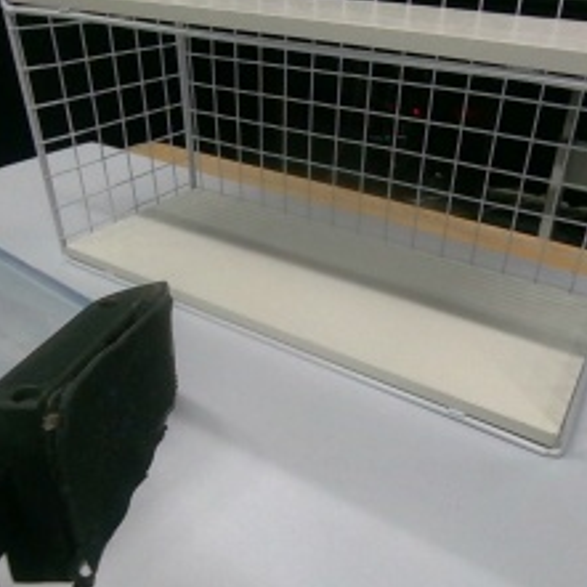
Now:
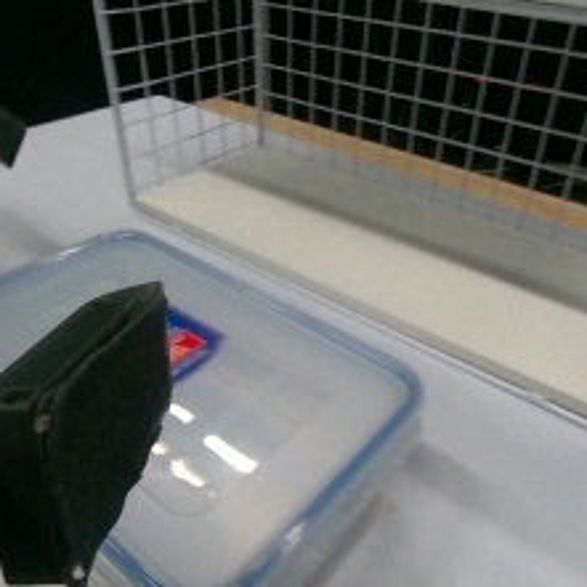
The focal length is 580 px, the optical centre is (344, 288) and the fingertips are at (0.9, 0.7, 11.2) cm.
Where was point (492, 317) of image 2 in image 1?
[413, 340]
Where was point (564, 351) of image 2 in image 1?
[482, 369]
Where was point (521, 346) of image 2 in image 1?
[441, 366]
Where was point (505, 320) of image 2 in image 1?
[426, 342]
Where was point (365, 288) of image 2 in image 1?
[291, 319]
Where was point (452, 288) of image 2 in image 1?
[375, 314]
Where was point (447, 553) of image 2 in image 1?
[366, 565]
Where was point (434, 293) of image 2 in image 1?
[356, 320]
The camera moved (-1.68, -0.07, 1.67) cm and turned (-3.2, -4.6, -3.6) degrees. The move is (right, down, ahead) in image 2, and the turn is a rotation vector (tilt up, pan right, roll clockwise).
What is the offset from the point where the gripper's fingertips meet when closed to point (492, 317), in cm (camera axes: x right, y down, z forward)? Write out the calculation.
In image 1: (413, 340)
Lens distortion: small
Without the rotation = (413, 340) rotated by (3.2, 4.6, 3.6) degrees = (458, 314)
Shift in x = 458 − 492 = -34 px
Pixels from centre = 458 − 344 = 114 px
Depth = (focal length × move right − pixels from centre × move ahead) ÷ shift = (580 × (-1.68) − 114 × 1.67) ÷ (-34) = (-974.4 − 190.38) ÷ (-34) = -1164.78 ÷ (-34) = 34.3 cm
Right of the camera = (x − centre x) × depth ÷ focal length = (492 − 344) × 34.3 ÷ 580 = 8.8 cm
Down from the camera = (y − centre y) × depth ÷ focal length = (317 − 288) × 34.3 ÷ 580 = 1.7 cm
From the fingertips = (right, down, depth) − fingertips = (8.8, 1.7, 34.3) − (0.9, 0.7, 11.2) = (7.9, 1.0, 23.1) cm
Between the fingers? no
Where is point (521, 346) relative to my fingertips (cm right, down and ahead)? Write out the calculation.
In image 1: (441, 366)
Lens distortion: small
Without the rotation = (441, 366) rotated by (3.2, 4.6, 3.6) degrees = (485, 342)
Shift in x = 485 − 521 = -36 px
Pixels from centre = 485 − 344 = 141 px
Depth = (focal length × move right − pixels from centre × move ahead) ÷ shift = (580 × (-1.68) − 141 × 1.67) ÷ (-36) = (-974.4 − 235.47) ÷ (-36) = -1209.87 ÷ (-36) = 33.6 cm
Right of the camera = (x − centre x) × depth ÷ focal length = (521 − 344) × 33.6 ÷ 580 = 10.3 cm
Down from the camera = (y − centre y) × depth ÷ focal length = (346 − 288) × 33.6 ÷ 580 = 3.4 cm
From the fingertips = (right, down, depth) − fingertips = (10.3, 3.4, 33.6) − (0.9, 0.7, 11.2) = (9.4, 2.7, 22.4) cm
Between the fingers? no
